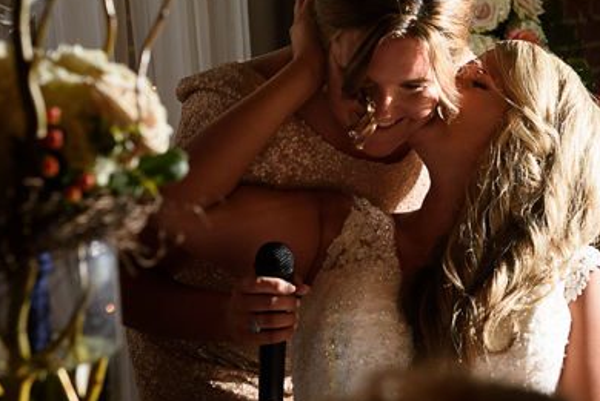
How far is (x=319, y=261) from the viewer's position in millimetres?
2063

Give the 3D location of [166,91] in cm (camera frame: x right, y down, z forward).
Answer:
(-35, -28, 344)

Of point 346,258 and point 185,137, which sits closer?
point 346,258

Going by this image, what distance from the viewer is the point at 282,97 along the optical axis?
2124 millimetres

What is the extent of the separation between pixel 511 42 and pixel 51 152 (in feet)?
4.36

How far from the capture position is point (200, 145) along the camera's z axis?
2.14 m

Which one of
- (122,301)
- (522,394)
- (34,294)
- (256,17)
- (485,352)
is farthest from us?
(256,17)

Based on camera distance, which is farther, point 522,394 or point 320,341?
point 320,341

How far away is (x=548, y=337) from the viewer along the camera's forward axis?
1.85 m

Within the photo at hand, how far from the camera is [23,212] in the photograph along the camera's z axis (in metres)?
0.76

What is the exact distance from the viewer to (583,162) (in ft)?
6.21

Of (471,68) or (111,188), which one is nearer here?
(111,188)

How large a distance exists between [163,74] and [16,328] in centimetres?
270

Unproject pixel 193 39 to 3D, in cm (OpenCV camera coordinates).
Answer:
(-28, -42, 345)

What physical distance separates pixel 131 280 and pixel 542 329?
2.49ft

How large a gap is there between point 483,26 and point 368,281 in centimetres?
113

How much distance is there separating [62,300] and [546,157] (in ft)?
3.94

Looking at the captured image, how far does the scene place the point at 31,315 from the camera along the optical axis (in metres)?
0.78

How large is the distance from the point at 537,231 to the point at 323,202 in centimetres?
39

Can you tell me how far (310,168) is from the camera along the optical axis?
2239 millimetres

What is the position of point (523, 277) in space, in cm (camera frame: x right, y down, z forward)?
(32, 11, 185)

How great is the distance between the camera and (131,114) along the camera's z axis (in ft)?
2.57

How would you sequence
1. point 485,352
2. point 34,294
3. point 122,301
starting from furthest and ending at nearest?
1. point 122,301
2. point 485,352
3. point 34,294
